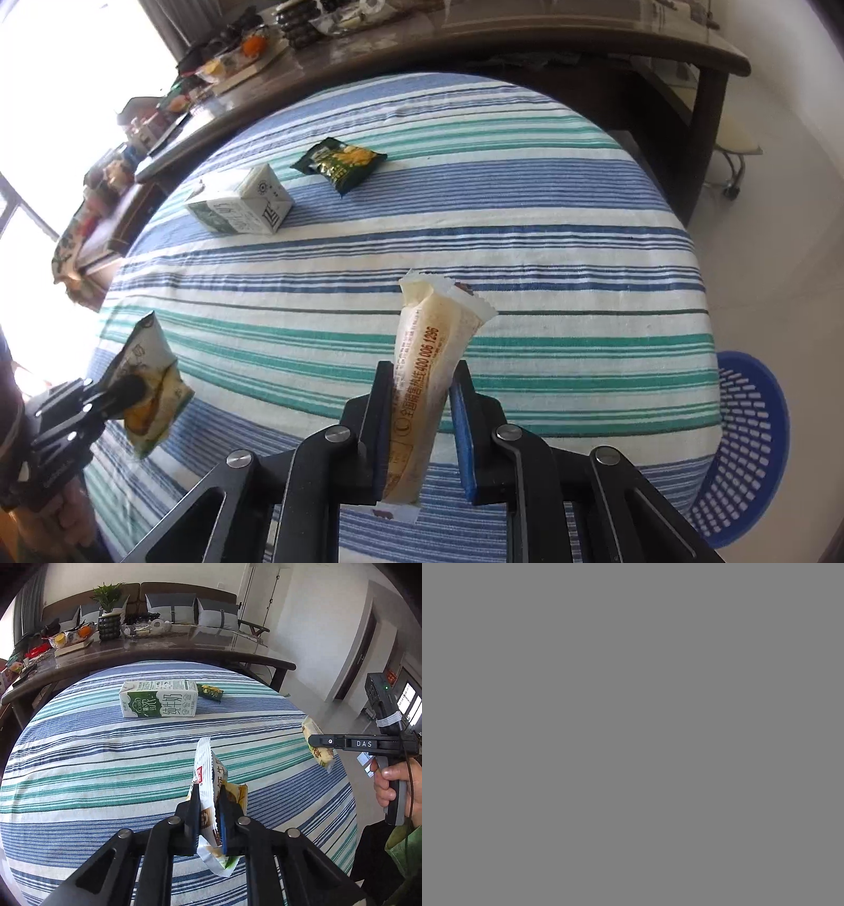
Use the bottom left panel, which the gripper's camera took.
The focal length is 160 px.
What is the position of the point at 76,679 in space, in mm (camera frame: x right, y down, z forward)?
(-383, -193, 326)

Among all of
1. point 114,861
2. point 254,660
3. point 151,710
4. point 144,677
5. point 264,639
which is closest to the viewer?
point 114,861

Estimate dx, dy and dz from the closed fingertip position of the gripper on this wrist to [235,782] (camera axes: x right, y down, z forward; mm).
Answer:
(33, 10, 59)

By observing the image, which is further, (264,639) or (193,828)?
(264,639)

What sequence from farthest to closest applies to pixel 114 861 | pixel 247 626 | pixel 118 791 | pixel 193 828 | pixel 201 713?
pixel 247 626 → pixel 201 713 → pixel 118 791 → pixel 193 828 → pixel 114 861

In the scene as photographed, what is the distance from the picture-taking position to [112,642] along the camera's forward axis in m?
0.46

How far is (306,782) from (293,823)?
7.8 cm

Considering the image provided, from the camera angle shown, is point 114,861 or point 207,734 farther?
point 207,734

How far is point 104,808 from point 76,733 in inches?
5.50

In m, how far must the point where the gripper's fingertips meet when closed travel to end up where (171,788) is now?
0.06

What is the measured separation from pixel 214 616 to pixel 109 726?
1.97 m

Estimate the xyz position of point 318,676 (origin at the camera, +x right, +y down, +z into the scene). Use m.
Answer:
(1.606, -0.999, 1.799)

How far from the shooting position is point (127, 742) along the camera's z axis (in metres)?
0.20

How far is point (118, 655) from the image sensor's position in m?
0.36

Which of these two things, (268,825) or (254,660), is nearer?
(268,825)

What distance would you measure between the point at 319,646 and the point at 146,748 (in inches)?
102.34

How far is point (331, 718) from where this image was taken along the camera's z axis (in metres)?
1.52

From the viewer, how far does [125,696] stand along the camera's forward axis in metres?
0.20

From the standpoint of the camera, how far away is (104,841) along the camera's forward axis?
112 millimetres

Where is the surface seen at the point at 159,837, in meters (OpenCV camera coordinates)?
(-0.022, 0.042, 0.064)

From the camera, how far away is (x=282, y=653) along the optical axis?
2222 millimetres

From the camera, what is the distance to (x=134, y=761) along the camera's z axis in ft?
0.59

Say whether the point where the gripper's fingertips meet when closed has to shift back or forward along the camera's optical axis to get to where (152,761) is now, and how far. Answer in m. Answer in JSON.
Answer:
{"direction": "forward", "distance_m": 0.058}

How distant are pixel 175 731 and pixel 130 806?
4.86 inches

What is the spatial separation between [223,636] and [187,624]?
1.10 meters

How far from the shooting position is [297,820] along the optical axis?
16.3 cm

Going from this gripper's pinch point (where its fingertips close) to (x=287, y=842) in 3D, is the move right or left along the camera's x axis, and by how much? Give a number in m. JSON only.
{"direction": "right", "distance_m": 0.037}
